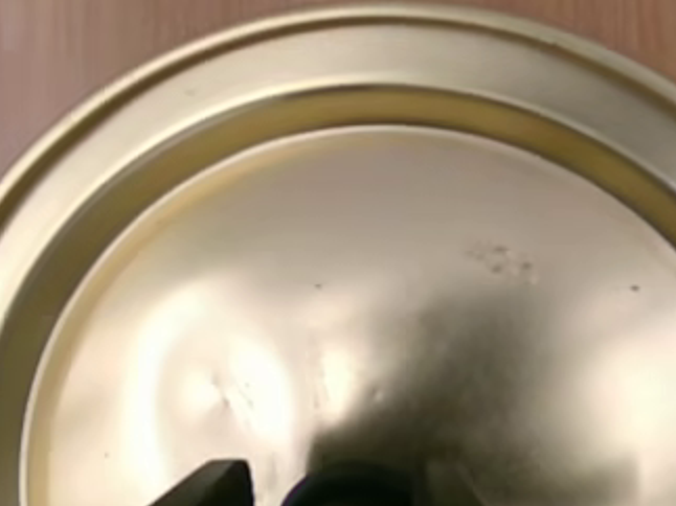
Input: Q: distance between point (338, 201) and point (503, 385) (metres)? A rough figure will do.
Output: about 0.04 m
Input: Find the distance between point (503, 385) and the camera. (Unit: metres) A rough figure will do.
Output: about 0.13 m
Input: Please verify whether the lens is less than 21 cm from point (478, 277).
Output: yep
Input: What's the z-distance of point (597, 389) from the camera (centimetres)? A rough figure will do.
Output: about 13 cm
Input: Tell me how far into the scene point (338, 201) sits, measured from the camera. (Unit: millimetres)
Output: about 138 mm
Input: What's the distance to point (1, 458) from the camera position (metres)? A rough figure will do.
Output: about 0.15 m
